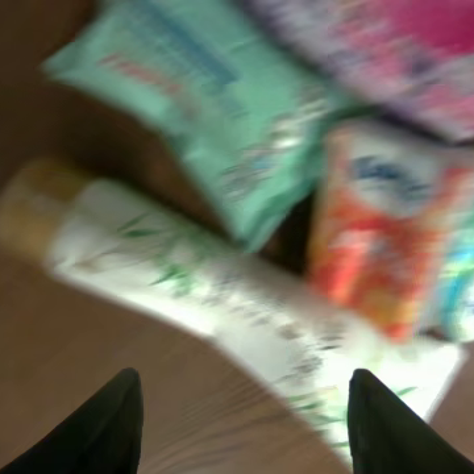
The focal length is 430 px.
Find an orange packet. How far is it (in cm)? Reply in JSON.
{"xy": [403, 184], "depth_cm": 14.3}
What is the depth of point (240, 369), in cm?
22.9
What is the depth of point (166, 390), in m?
0.24
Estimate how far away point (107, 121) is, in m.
0.21
